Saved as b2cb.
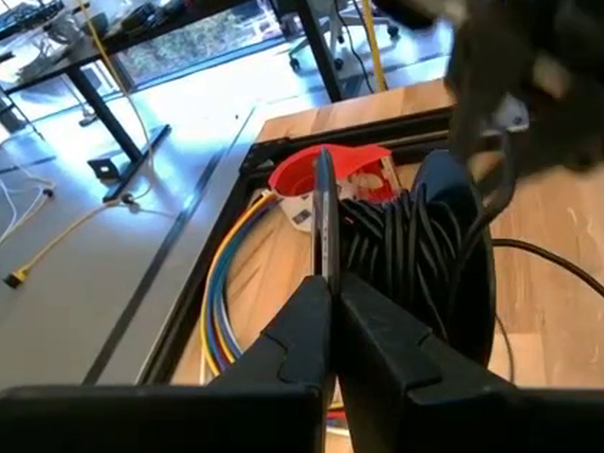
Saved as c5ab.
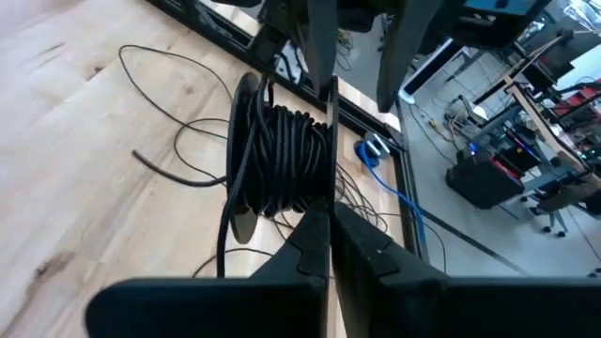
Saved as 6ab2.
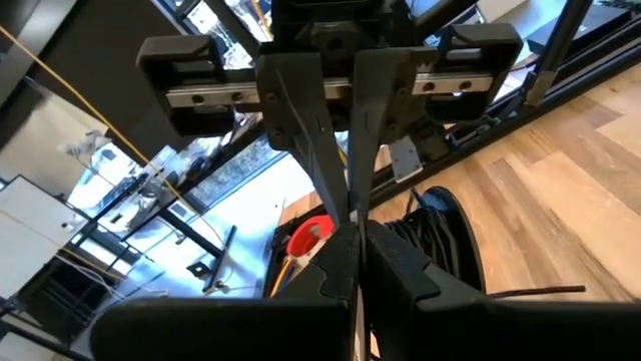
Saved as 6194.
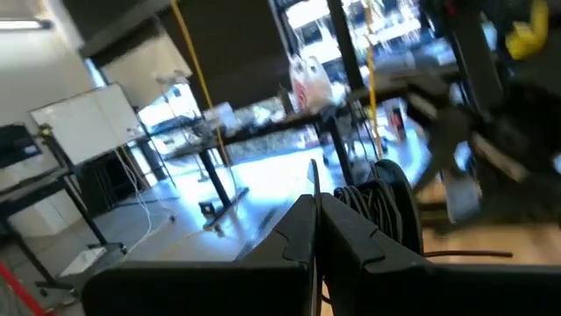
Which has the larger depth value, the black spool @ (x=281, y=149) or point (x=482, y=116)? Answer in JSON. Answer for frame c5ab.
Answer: {"estimate": "point (x=482, y=116)"}
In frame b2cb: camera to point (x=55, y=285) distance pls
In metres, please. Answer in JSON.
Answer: {"estimate_m": 2.20}
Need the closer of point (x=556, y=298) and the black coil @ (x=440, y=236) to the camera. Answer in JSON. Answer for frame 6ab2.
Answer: {"estimate": "black coil @ (x=440, y=236)"}
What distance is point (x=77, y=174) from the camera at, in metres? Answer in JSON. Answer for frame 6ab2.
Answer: {"estimate_m": 3.47}
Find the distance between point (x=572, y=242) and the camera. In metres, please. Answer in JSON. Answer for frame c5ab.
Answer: {"estimate_m": 3.41}
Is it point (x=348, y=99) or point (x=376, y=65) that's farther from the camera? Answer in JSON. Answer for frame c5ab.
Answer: {"estimate": "point (x=376, y=65)"}
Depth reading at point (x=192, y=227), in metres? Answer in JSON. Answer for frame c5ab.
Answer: {"estimate_m": 0.34}
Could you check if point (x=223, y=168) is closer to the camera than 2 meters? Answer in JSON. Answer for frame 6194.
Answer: {"estimate": false}
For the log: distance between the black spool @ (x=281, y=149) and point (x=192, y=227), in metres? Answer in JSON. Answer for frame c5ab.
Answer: {"estimate_m": 0.26}
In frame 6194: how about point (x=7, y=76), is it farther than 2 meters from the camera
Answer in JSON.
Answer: {"estimate": true}
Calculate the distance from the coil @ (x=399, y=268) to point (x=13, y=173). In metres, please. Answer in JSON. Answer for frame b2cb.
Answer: {"estimate_m": 4.27}
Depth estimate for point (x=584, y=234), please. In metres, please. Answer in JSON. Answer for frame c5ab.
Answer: {"estimate_m": 3.74}
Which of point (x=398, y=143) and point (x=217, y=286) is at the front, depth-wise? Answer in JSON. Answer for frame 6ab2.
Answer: {"estimate": "point (x=398, y=143)"}
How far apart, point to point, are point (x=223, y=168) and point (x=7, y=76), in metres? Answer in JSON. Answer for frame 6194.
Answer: {"estimate_m": 2.66}
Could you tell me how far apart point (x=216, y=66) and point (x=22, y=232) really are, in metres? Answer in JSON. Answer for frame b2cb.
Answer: {"estimate_m": 1.84}
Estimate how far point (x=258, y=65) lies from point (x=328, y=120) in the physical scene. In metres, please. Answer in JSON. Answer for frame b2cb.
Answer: {"estimate_m": 2.89}
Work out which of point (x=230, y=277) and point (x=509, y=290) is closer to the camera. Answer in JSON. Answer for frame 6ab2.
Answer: {"estimate": "point (x=509, y=290)"}
